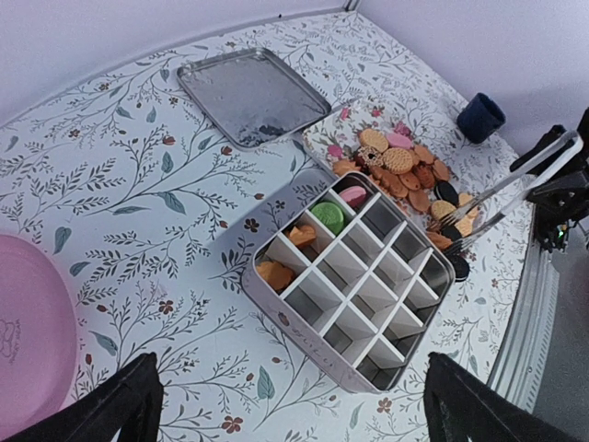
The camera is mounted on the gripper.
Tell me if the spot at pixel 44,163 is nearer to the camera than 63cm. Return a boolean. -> true
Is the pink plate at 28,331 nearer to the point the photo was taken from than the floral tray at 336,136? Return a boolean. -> true
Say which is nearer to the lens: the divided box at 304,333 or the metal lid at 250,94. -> the divided box
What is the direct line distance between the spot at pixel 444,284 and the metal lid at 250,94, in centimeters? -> about 37.1cm
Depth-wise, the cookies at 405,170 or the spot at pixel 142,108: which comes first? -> the spot at pixel 142,108
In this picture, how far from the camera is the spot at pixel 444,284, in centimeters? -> about 33.9cm
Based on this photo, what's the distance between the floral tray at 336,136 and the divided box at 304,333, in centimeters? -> about 29.6cm
